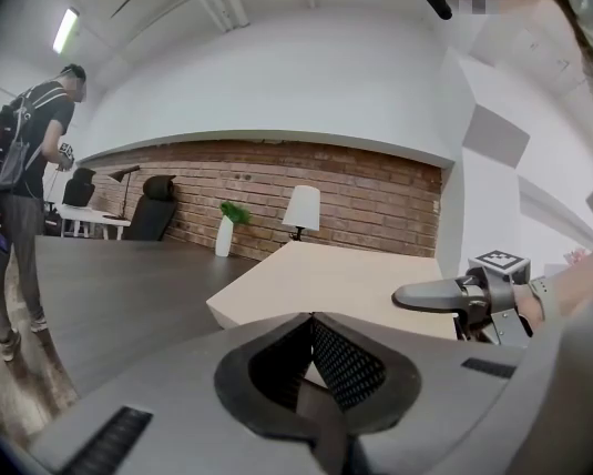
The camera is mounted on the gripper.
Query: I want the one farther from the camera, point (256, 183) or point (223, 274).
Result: point (256, 183)
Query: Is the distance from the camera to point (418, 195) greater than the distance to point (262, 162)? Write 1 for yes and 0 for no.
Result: 0
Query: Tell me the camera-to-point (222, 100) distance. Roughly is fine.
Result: ~860 mm
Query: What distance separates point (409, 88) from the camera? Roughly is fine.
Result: ~610 mm
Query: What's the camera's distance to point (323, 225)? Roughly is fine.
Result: ~843 mm
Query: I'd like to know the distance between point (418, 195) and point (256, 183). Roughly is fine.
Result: ~903 mm
